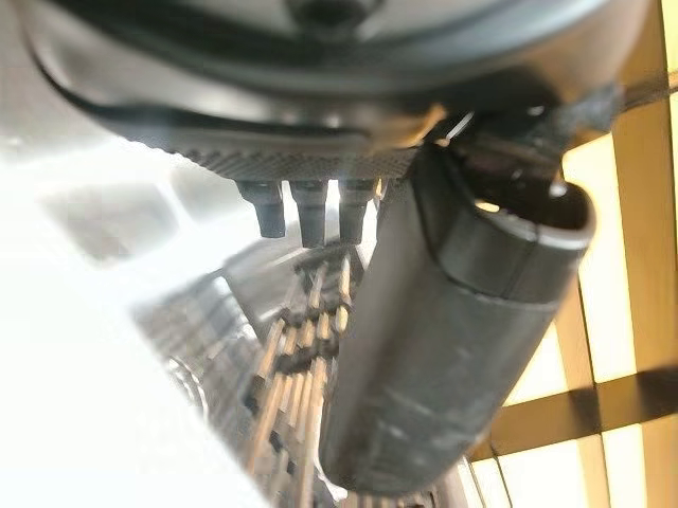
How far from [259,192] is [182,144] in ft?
0.170

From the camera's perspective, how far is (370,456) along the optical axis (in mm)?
77

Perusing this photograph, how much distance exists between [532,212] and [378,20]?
0.128ft

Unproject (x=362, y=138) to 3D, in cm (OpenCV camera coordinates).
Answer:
(0.2, -2.4, 6.0)

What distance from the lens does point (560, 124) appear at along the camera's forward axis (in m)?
0.052

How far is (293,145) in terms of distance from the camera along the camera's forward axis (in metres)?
0.064

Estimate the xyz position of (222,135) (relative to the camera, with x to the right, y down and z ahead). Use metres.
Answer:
(-0.025, -0.025, 0.061)

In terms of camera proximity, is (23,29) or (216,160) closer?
(23,29)

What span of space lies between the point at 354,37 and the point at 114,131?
5.0 cm

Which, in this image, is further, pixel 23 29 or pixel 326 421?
pixel 326 421

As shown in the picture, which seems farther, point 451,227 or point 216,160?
point 216,160

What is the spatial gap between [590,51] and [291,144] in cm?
5.0

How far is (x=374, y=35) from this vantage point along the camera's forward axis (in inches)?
1.65

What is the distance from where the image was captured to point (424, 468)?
0.076 m

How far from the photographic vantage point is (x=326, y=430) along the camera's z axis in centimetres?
8.8

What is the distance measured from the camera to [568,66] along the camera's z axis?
0.148 feet

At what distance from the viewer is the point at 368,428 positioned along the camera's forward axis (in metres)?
0.072

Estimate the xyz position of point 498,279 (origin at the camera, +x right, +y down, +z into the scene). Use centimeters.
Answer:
(2.2, 0.2, 4.8)

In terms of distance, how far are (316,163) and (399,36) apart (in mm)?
36

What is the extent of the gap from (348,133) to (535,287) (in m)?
0.041

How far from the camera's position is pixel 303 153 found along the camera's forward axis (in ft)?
0.225
